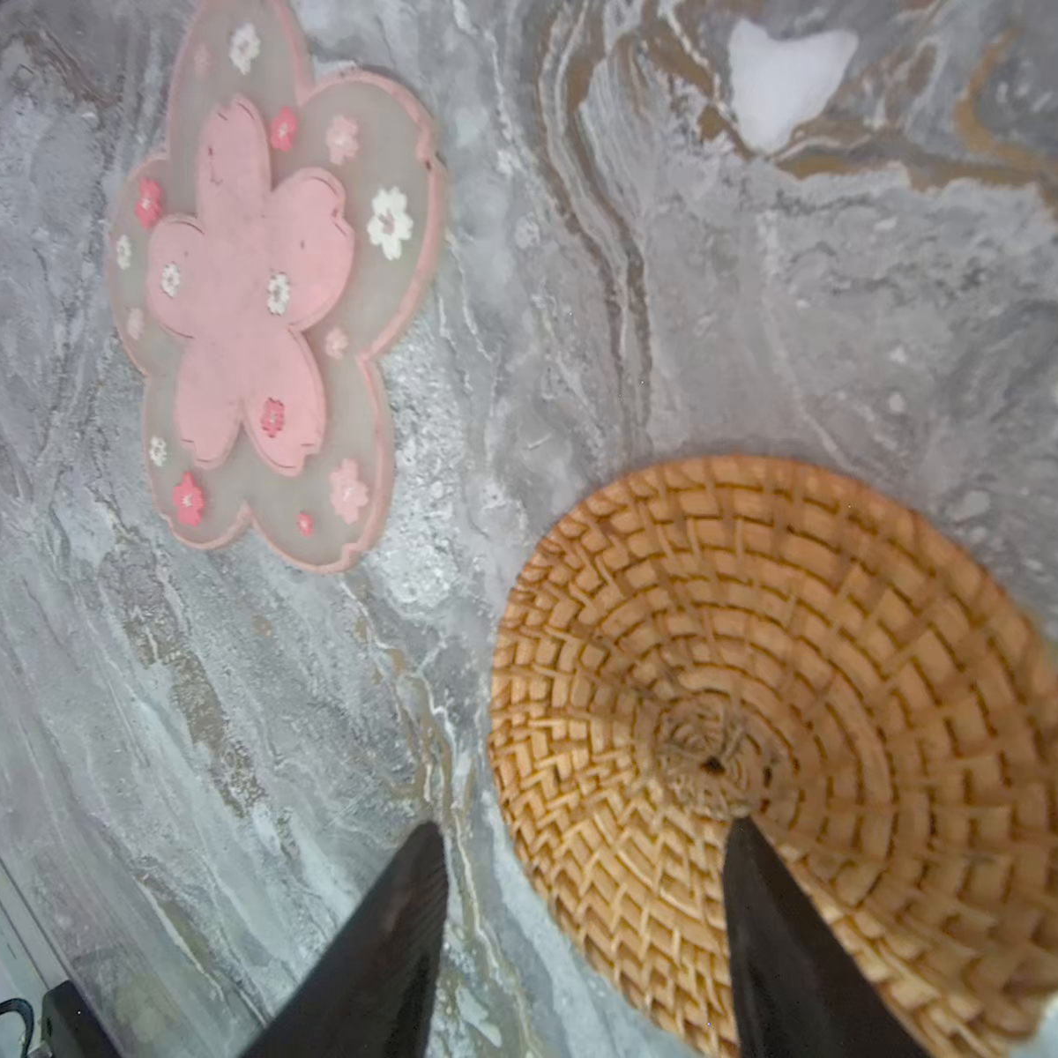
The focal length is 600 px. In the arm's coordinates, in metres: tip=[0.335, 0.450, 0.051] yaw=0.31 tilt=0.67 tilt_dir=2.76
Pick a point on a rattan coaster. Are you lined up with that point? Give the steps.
Rattan coaster: pixel (827, 697)
Going straight down, the gripper lands at: (644, 782)
Gap right in the image: about 0.033 m
Gap up in the image: about 0.022 m
Image right, in the arm's axes = (cos(yaw), sin(yaw)) = (cos(0.31), sin(0.31)) = (0.952, 0.305)
Image up, in the arm's axes = (-sin(yaw), cos(yaw)) = (-0.305, 0.952)
Move = gap right * image right + gap up * image up = 0.033 * (0.952, 0.305) + 0.022 * (-0.305, 0.952) = (0.025, 0.031) m
Target = tip + move = (0.335, 0.450) + (0.025, 0.031) = (0.360, 0.481) m
Length of the move = sqrt(0.025^2 + 0.031^2) = 0.040 m
Lined up (within 0.02 m)? 0.040 >= 0.02, so no
